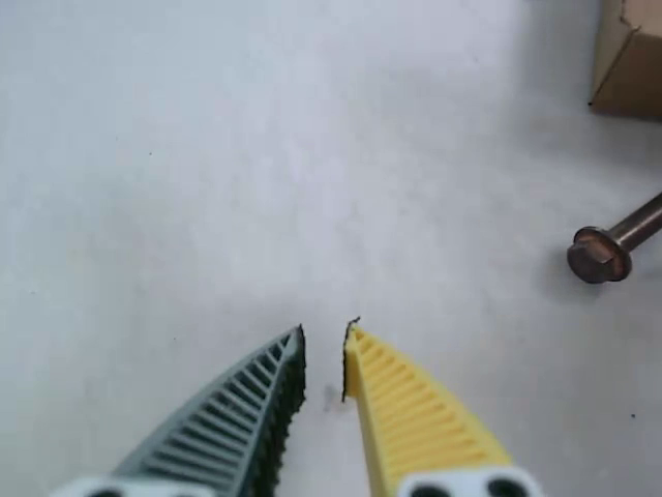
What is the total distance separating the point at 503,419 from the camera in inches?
5.85

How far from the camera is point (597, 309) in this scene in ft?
0.525

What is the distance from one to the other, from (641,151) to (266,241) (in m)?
0.148

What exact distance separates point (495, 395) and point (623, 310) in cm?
5.4

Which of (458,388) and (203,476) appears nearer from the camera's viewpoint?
(203,476)

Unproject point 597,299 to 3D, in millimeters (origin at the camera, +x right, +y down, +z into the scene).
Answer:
(92, 17, 161)

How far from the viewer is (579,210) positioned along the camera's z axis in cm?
17.3

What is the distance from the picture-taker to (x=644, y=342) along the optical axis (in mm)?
156

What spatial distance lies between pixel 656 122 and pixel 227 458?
0.197 meters

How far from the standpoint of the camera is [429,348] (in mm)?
160

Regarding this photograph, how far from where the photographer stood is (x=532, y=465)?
0.142 m

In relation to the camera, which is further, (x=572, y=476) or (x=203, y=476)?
(x=572, y=476)

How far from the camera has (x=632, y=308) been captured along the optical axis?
16.0 cm

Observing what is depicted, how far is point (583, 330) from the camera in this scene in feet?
0.516

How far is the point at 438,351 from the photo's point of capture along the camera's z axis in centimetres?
15.9

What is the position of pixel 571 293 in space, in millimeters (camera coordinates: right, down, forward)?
(83, 15, 162)

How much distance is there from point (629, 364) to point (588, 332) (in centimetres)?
1.6

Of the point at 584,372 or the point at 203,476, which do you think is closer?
the point at 203,476

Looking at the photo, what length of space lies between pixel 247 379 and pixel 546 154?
5.70 inches

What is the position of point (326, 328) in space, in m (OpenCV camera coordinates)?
(-0.001, 0.028, 0.166)
